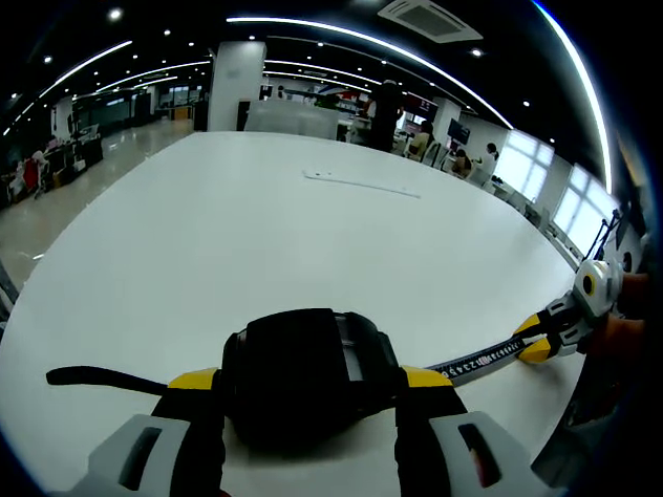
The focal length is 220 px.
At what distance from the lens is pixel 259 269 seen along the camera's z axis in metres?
0.211

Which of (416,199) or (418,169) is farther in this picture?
(418,169)

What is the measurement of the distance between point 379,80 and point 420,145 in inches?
134.25

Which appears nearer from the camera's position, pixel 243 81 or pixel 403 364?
pixel 403 364

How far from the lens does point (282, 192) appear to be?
0.365m

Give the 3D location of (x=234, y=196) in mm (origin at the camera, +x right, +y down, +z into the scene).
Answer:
(-152, -84, 320)

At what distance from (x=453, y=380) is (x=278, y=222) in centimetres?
27.0

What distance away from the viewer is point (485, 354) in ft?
0.561

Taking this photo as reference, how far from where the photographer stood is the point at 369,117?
3.109 metres

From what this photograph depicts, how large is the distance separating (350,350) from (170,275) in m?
0.193

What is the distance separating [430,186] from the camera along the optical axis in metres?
0.695

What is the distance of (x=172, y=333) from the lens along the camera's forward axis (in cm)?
13.1

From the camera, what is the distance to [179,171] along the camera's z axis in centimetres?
37.2

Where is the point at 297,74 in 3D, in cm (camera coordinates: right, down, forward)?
(-87.5, -493.3, 479.3)

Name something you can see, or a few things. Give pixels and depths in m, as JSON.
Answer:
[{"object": "case", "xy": [309, 371], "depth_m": 0.062}]

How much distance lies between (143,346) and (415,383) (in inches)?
7.37

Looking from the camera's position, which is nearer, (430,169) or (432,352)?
(432,352)

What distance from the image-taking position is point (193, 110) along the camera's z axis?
394.8cm
